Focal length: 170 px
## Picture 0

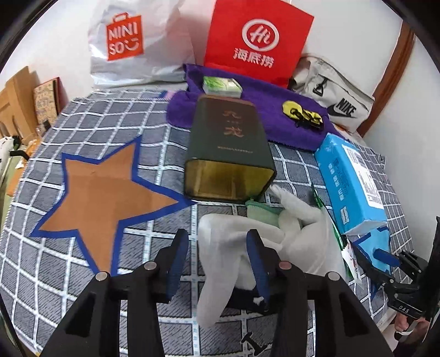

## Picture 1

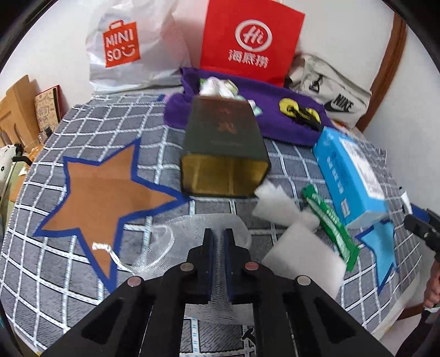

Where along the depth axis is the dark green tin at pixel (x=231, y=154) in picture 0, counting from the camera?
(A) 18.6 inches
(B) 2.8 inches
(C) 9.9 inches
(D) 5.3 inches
D
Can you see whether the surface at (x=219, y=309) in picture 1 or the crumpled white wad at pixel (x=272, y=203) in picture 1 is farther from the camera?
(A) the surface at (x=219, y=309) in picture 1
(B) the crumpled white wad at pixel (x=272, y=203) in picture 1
B
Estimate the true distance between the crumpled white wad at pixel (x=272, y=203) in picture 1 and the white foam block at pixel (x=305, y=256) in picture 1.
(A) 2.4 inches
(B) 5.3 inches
A
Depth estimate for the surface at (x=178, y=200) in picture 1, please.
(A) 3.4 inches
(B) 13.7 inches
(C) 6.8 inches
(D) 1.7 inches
C
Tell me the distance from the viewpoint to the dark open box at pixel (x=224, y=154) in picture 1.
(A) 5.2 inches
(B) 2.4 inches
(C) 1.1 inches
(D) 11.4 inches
A
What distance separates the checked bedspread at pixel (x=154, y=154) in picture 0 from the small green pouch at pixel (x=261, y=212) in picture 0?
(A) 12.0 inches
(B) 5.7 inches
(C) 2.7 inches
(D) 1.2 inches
B
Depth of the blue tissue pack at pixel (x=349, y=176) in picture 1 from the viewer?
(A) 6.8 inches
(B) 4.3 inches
A
